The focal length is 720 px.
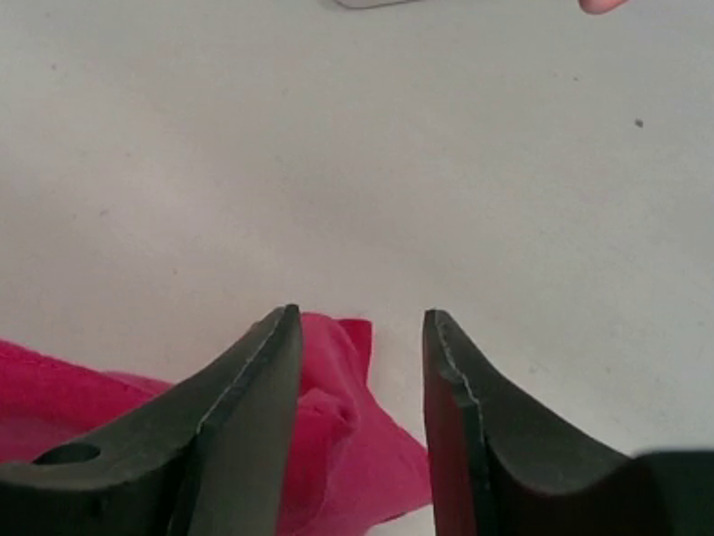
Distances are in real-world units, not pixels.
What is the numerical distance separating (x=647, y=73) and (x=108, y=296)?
410 mm

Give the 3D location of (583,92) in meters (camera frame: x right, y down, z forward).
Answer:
(0.166, -0.128, 0.508)

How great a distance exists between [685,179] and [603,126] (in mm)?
67

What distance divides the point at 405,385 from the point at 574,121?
0.738 feet

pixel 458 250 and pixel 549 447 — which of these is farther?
pixel 458 250

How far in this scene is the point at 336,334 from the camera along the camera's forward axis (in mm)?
437

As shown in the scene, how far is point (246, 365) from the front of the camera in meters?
0.108

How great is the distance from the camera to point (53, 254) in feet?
1.562

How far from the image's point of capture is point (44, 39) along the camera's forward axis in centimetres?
53.1

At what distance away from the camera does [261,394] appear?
0.317ft

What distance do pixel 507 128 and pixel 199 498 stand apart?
465mm

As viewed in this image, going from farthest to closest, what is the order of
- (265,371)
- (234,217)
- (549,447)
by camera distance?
1. (234,217)
2. (265,371)
3. (549,447)

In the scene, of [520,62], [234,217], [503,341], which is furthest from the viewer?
[520,62]

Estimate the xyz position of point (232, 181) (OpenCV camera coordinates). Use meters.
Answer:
(-0.085, -0.059, 0.491)

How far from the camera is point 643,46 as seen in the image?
0.520 metres

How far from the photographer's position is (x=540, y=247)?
47.0 centimetres

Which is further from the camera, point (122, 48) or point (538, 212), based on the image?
point (122, 48)

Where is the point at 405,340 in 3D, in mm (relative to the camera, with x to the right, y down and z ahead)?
(31, 45, 452)

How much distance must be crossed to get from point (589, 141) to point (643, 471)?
1.624ft

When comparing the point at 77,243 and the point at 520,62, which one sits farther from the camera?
the point at 520,62

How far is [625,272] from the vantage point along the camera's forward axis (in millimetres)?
463

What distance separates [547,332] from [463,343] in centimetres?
35.1

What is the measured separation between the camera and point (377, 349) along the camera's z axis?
1.479 feet
